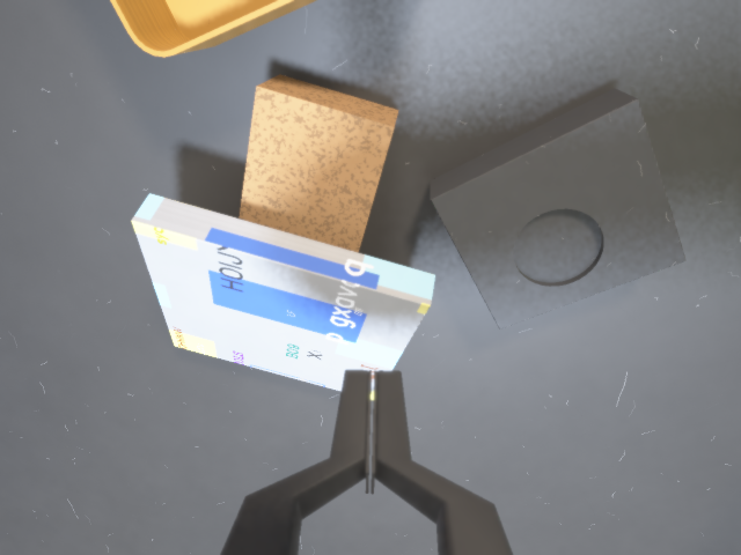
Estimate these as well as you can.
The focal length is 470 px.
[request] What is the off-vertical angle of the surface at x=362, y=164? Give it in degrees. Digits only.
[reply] 90
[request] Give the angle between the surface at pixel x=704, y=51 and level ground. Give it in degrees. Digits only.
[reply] 0
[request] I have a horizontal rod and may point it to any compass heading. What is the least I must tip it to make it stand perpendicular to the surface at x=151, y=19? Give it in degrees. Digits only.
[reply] 0
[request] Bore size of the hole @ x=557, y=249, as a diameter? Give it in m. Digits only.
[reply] 0.04
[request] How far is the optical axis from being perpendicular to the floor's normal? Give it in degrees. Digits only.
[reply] 59
